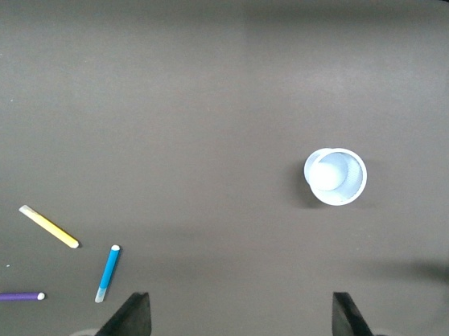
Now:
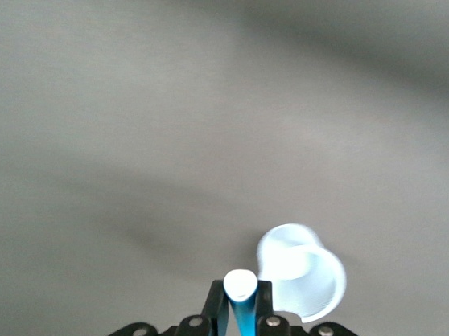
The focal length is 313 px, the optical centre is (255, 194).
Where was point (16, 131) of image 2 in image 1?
[122, 143]
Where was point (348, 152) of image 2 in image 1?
[346, 84]
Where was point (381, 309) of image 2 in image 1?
[407, 193]
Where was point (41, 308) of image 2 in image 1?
[168, 259]
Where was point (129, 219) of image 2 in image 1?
[209, 179]
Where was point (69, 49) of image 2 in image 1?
[140, 78]
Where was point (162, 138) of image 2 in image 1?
[215, 117]
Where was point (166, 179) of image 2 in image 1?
[226, 144]
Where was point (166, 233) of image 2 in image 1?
[236, 181]
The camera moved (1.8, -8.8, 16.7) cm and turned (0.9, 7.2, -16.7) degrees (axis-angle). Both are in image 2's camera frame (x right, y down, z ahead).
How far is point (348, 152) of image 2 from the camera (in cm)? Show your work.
In image 1: (346, 84)
Lens distortion: small
With the camera's turn undone = (346, 84) rotated by (-0.9, -7.2, 16.7) degrees = (331, 117)
Shift in y = 117 - 152 = -35 px
Pixels from centre = 117 - 194 = -77 px
Depth = (focal length * move down - pixels from centre * move ahead) / shift = (313 * (-8.8) - (-77) * 16.7) / (-35) = (-2754.4 - (-1285.9)) / (-35) = -1468.5 / (-35) = 42.0 cm
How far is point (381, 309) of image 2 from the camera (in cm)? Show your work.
In image 1: (407, 193)
Lens distortion: small
With the camera's turn undone = (407, 193) rotated by (-0.9, -7.2, 16.7) degrees = (355, 234)
Shift in y = 234 - 309 = -75 px
Pixels from centre = 234 - 194 = 40 px
Depth = (focal length * move down - pixels from centre * move ahead) / shift = (313 * (-8.8) - 40 * 16.7) / (-75) = (-2754.4 - 668) / (-75) = -3422.4 / (-75) = 45.6 cm
